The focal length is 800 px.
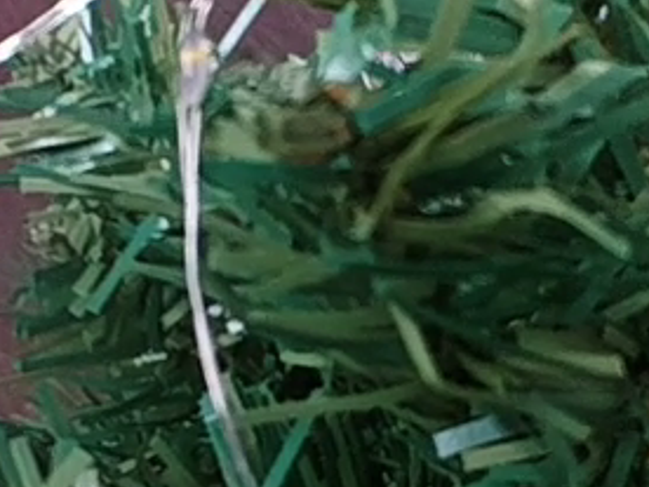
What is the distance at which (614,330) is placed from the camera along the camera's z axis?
0.072 metres

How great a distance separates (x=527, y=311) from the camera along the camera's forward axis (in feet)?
0.235

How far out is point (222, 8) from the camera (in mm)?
521

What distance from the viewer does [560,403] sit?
0.233 ft

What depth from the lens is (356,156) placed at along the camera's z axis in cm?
7.0
